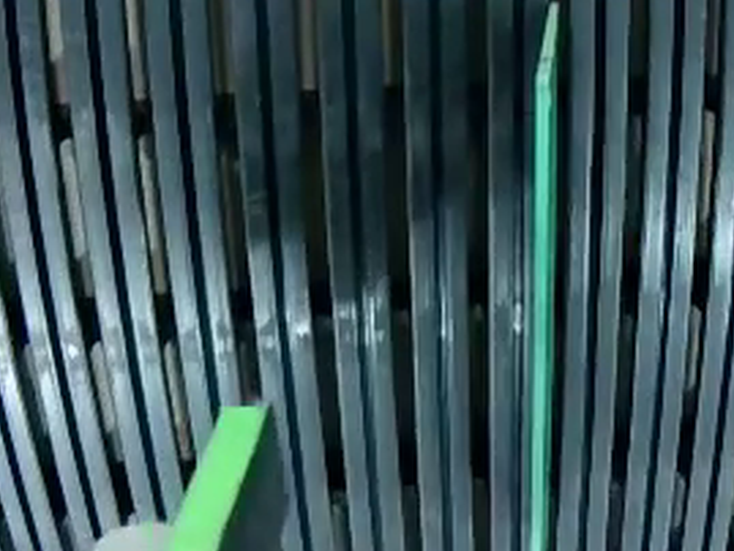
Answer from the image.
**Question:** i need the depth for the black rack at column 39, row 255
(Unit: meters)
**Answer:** 0.189

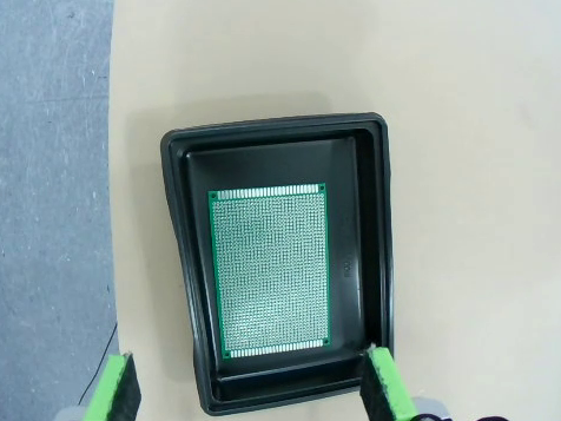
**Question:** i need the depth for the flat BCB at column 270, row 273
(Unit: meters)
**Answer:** 0.286

